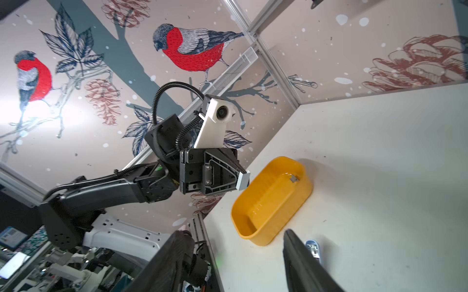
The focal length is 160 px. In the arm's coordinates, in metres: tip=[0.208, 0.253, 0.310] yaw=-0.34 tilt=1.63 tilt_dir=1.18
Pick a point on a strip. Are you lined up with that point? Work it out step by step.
Strip: pixel (244, 180)
Spot straight below the gripper: below the image
Gap right in the image ≈ -0.007 m
Gap up in the image ≈ 0.096 m
Image right, in the arm's axes = (cos(yaw), sin(yaw)) = (cos(-0.34), sin(-0.34)) = (0.943, -0.333)
Image up, in the arm's axes = (-sin(yaw), cos(yaw)) = (0.333, 0.943)
Move = gap right × image right + gap up × image up = -0.007 × (0.943, -0.333) + 0.096 × (0.333, 0.943) = (0.025, 0.093) m
Target = tip + move = (0.208, 0.253) + (0.025, 0.093) = (0.233, 0.346) m
Length of the move = √(0.025² + 0.093²) = 0.096 m
Lined up (within 0.02 m)? 0.096 ≥ 0.02, so no
